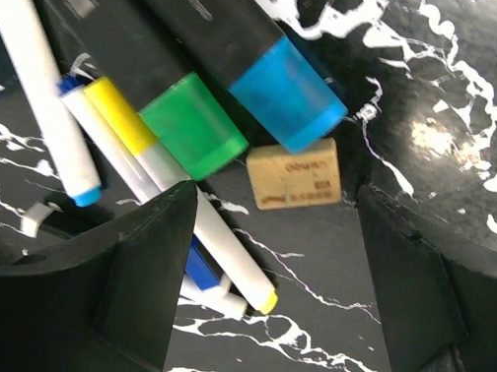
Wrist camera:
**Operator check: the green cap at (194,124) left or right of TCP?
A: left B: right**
A

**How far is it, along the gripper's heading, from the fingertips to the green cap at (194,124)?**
0.9 cm

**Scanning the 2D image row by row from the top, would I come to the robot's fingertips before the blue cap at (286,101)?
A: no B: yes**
A

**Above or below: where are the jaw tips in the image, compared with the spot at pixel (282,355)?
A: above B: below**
A

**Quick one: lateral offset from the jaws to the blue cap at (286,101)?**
right: 0.3 cm

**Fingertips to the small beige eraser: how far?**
1.1 cm

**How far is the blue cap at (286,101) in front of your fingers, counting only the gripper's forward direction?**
0.8 cm

